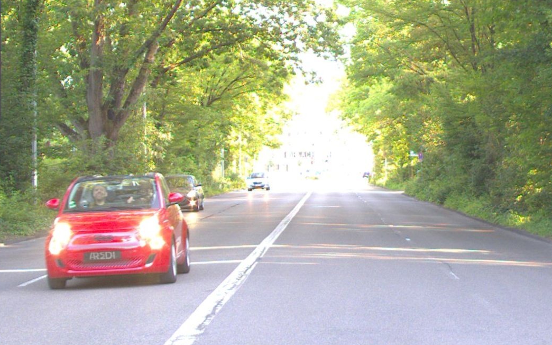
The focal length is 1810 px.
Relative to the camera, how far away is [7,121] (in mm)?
44243

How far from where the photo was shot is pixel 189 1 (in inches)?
2707

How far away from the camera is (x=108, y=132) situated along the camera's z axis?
70745mm

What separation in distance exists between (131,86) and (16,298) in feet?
157

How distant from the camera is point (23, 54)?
5104 cm

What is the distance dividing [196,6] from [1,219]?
3093 centimetres

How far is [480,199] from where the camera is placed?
67.6m

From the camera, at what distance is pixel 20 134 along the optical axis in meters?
50.6

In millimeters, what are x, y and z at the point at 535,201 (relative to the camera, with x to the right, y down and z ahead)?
(7334, 828, 51055)

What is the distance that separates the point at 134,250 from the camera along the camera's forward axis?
2416 centimetres

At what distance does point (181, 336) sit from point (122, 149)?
5475cm

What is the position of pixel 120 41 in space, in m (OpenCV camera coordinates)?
(-6.10, -5.11, 71.43)

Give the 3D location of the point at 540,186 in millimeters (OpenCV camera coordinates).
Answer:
(7663, 404, 52335)

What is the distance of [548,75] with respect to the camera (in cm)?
4788

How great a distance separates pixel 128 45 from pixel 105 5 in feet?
6.80

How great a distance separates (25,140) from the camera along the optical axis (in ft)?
165
